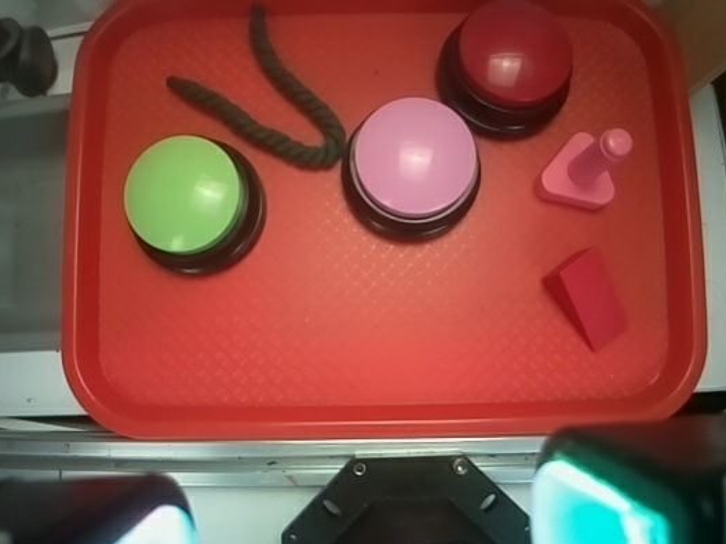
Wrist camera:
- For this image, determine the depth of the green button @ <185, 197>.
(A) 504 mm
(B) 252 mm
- B
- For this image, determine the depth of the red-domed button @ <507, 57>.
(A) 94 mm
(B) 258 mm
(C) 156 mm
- B
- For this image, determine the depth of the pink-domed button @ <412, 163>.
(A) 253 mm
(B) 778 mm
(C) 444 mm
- A
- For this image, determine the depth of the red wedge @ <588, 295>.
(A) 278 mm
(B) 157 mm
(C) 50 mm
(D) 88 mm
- A
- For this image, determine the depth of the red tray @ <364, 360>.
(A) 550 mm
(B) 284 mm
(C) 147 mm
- B
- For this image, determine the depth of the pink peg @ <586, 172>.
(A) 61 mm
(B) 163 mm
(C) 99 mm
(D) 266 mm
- D
